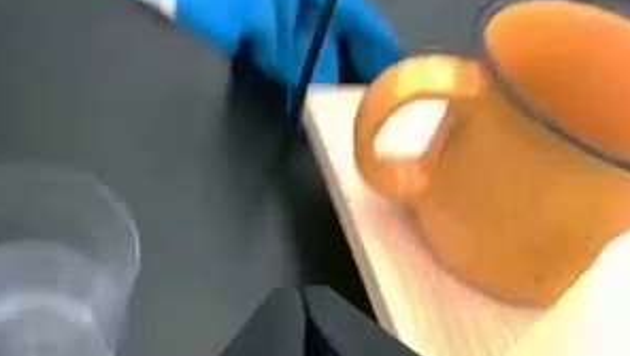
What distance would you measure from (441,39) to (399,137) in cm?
18.7

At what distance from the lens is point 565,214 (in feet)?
0.874

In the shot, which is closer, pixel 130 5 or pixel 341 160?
pixel 341 160

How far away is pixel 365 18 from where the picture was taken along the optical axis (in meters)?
0.464

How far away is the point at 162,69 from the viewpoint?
421 millimetres

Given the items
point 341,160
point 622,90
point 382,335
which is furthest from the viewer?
point 341,160

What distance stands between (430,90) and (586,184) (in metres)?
0.065

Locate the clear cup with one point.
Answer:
(32, 322)

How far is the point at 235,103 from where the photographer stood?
0.418m

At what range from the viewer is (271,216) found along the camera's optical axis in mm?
366

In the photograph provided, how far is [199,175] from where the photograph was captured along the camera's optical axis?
1.217 feet

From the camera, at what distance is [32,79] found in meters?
0.383

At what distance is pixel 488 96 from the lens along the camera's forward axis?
0.268 metres

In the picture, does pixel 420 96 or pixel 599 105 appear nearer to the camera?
pixel 420 96

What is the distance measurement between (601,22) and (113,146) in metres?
0.243

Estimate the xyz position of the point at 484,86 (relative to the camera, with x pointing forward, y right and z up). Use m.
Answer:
(0.269, 0.062, 0.034)

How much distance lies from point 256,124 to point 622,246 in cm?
23.6

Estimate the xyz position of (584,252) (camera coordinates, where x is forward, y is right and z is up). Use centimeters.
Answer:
(28.0, 10.3, -2.9)
